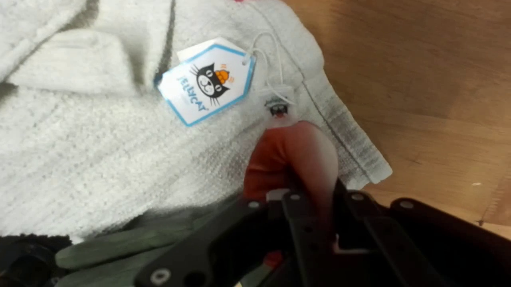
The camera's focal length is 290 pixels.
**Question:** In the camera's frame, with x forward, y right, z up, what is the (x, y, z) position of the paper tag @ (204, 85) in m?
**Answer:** (0.163, -0.029, 0.034)

